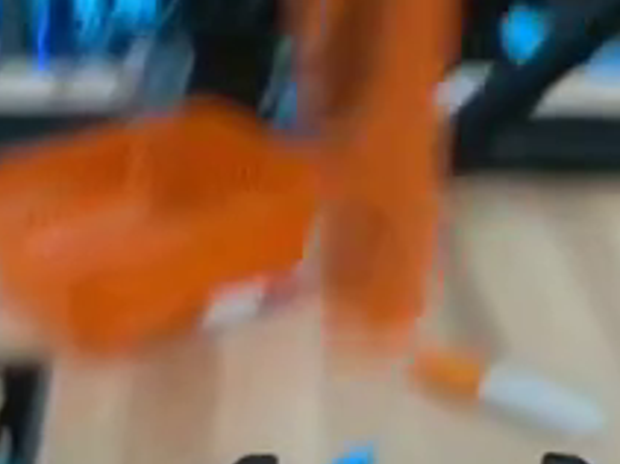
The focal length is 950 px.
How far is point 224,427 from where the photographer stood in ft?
1.253

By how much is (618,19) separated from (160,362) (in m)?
0.326

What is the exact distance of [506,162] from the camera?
59.5 cm

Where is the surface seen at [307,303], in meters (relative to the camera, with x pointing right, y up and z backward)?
(-0.001, -0.036, -0.465)

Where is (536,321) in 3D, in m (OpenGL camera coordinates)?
(0.109, -0.044, -0.457)

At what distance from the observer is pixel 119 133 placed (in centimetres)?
51.4

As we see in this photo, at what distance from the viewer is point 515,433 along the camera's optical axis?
0.382m

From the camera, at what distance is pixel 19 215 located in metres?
0.477

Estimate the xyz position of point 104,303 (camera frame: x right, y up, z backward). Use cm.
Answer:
(-8.6, -3.1, -40.2)

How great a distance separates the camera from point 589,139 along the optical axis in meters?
0.615

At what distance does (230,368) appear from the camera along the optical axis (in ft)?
1.368

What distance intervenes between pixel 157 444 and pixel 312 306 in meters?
0.120

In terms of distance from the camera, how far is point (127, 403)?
1.287ft

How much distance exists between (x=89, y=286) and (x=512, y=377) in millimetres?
184

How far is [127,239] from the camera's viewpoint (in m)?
0.515
